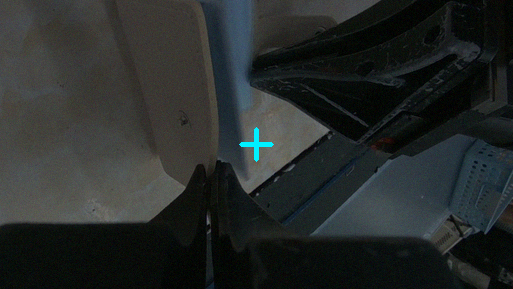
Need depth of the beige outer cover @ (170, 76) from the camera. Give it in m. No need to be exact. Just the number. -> 0.14
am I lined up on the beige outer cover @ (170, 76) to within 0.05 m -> Yep.
